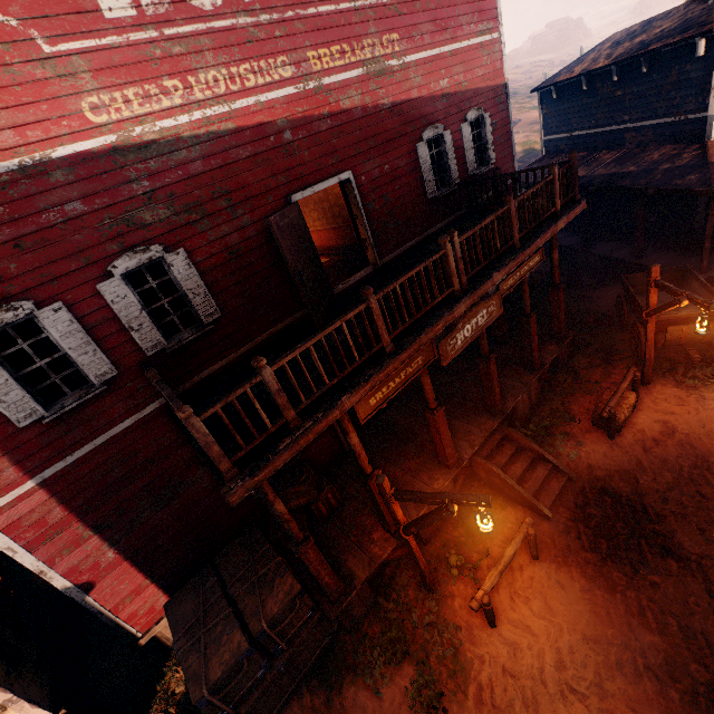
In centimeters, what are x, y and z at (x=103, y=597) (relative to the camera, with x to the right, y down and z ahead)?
(-474, 449, 667)

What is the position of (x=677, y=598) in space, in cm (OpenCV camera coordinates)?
(524, 395, 583)

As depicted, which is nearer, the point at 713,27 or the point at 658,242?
the point at 713,27

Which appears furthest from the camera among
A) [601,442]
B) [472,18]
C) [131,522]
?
[472,18]

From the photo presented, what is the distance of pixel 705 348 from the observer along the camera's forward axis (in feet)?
32.2

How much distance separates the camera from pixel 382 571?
754cm

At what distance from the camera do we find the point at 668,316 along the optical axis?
9242 millimetres

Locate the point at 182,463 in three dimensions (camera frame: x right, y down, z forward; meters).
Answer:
(-3.48, 2.12, 7.11)

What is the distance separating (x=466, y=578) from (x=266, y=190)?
342 inches

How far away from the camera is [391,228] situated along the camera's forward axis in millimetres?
9312

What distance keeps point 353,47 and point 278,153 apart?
3040mm

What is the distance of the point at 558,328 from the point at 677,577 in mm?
6500

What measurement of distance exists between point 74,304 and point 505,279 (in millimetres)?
7673

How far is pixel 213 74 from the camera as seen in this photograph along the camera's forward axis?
242 inches

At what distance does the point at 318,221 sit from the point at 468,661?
1176 cm

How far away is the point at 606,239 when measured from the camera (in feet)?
49.8

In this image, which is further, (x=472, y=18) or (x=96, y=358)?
(x=472, y=18)

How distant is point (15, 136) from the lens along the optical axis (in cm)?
484

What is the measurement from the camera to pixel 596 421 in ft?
29.0

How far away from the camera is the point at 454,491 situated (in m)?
8.23

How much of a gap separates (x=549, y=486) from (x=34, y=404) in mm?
9776

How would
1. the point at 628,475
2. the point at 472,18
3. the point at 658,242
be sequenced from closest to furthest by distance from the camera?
the point at 628,475 → the point at 472,18 → the point at 658,242
